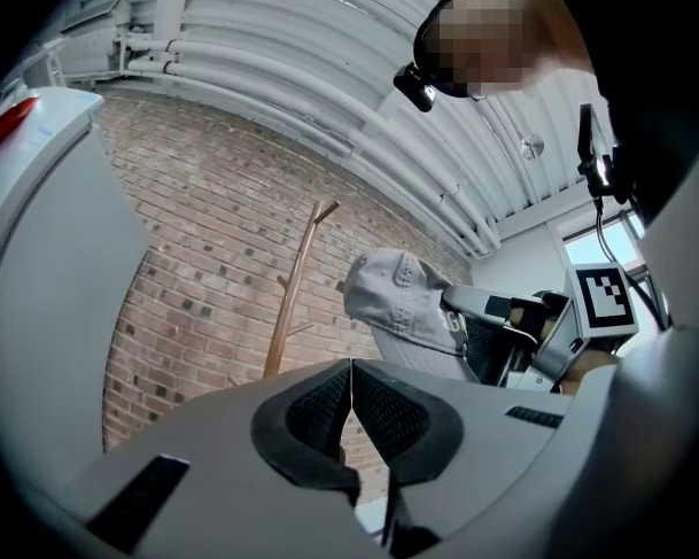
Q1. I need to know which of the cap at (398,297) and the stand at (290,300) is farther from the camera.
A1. the stand

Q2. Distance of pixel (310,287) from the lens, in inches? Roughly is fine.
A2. 32 in

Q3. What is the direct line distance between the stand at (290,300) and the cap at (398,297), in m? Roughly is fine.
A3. 0.30 m

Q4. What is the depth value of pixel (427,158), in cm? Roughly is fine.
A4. 101 cm

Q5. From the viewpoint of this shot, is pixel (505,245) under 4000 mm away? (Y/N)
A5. Y

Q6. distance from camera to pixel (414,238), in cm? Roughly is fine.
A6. 145 cm

